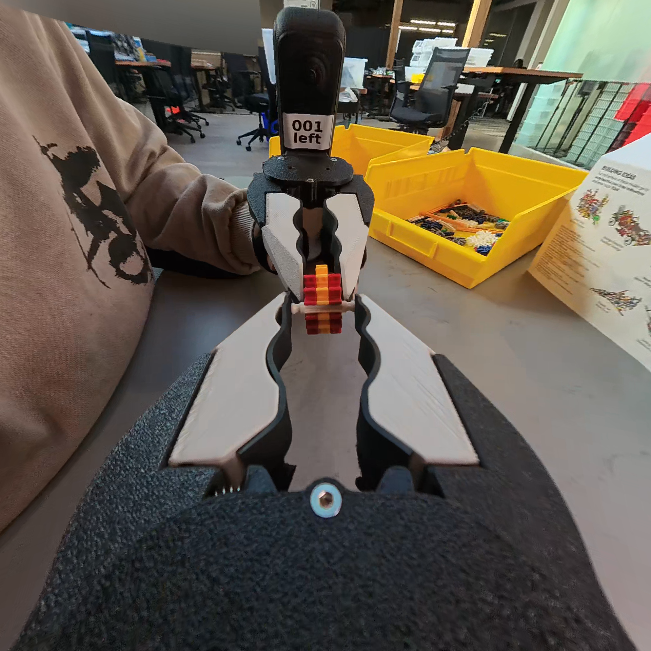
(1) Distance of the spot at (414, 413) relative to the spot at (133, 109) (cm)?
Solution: 44.6 cm
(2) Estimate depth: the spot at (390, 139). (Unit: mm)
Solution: 624 mm
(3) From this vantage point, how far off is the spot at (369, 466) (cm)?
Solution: 19.1 cm
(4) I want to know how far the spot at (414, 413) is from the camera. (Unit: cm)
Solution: 7.4 cm
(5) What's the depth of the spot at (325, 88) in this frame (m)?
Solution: 0.190 m
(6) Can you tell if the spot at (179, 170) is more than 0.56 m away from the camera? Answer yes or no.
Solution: no
